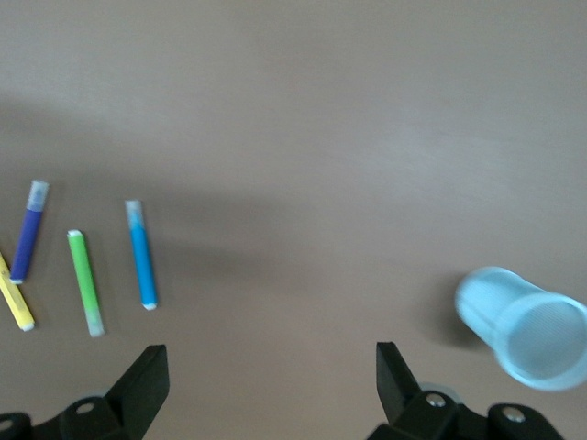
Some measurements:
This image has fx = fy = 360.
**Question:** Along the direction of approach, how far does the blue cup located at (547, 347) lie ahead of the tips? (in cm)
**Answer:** 17.4 cm

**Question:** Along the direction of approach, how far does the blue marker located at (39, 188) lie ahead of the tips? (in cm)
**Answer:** 26.9 cm

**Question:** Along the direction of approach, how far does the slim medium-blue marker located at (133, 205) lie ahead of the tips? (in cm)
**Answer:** 26.2 cm

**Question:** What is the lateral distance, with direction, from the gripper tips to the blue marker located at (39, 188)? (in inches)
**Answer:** left by 11.5 in

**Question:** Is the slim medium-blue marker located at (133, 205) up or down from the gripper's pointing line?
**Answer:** up

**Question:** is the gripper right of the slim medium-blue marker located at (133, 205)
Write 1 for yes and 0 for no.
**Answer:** 1

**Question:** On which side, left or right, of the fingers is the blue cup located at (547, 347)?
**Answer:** right

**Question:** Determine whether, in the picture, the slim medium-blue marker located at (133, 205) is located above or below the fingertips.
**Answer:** above

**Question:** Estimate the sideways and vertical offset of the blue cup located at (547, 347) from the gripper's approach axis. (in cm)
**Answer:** right by 26.3 cm / down by 8.7 cm

